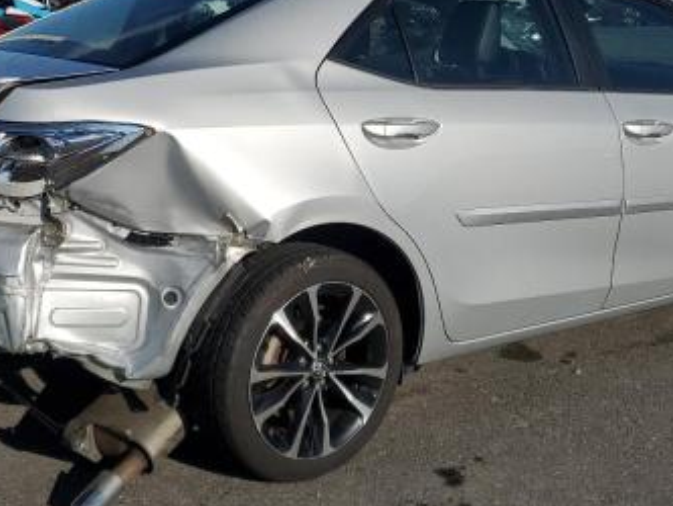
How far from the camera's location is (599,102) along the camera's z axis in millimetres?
3980

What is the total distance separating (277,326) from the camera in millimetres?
3236

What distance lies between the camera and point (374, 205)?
335 centimetres

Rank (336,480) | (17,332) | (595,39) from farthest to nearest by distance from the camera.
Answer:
(595,39), (336,480), (17,332)

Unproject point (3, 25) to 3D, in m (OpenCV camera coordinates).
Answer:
(-5.50, -3.75, 17.63)

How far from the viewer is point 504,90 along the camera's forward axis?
3.75 metres

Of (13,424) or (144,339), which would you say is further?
(13,424)

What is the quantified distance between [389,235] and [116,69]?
980mm

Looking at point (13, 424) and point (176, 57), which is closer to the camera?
point (176, 57)

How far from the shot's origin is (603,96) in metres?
4.01

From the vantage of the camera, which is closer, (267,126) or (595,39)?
(267,126)

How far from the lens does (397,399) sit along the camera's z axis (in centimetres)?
413

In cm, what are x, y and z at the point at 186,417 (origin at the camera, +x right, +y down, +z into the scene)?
(-45, 50, 330)

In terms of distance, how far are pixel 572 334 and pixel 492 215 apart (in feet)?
4.70

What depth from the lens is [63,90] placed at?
9.69ft

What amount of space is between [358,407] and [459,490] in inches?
16.0

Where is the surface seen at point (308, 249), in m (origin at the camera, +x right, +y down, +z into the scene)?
(-0.09, -0.01, 3.28)

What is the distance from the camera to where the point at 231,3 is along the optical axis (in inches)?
140

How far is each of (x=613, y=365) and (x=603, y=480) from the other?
111cm

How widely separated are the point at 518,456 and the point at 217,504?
104 centimetres

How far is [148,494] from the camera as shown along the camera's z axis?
3331mm

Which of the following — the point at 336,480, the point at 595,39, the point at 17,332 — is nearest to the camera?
the point at 17,332

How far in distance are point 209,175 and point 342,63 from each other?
0.66m
